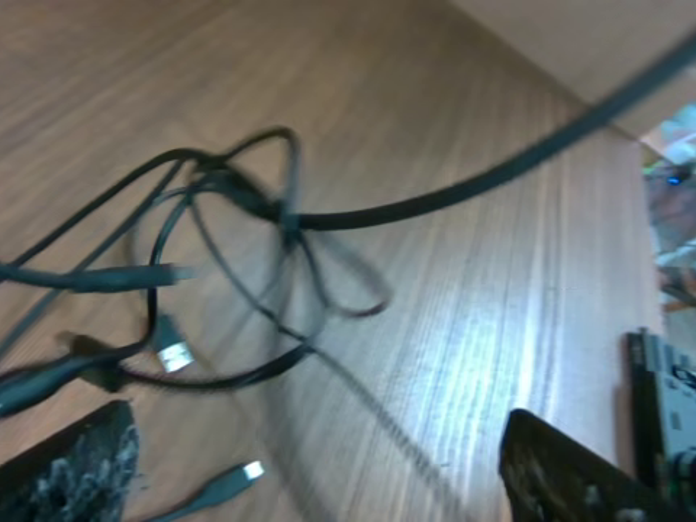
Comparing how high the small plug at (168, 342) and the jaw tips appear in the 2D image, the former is higher.
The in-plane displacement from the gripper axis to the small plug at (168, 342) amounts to 3.4 inches left and 3.3 inches down.
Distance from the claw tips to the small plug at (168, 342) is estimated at 7.4 inches.
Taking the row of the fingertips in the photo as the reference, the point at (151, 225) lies above it.
